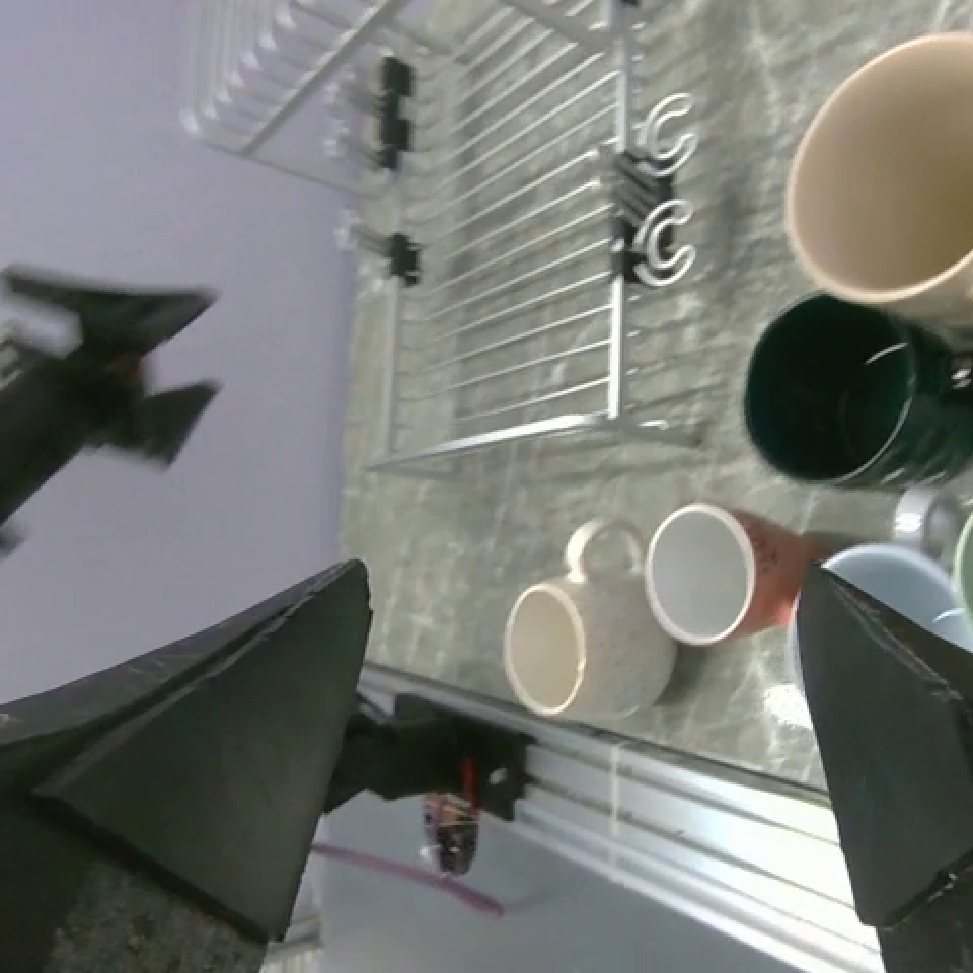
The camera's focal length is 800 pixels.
Operator: If the image were rotated 180 degrees in its own plane, which side of the cream mug @ x=584, y=657 would the dark green mug @ x=860, y=400 be on, right or left?
Robot: left
Operator: To help a person at the camera spot the tan mug @ x=945, y=203, should I tell them it's right or left of the cream mug @ x=584, y=657?
Robot: right
Operator: Suppose a sheet of paper hides the photo's left half. Would most of the tan mug @ x=945, y=203 be hidden?
Robot: no
Operator: If the picture loses rows of pixels from its top, does the tan mug @ x=945, y=203 outlast the cream mug @ x=584, y=657?
Robot: no
Operator: Which of the cream mug @ x=584, y=657 or the dark green mug @ x=860, y=400 would a wiper moving downward from the image's top border reach sooner?
Robot: the dark green mug
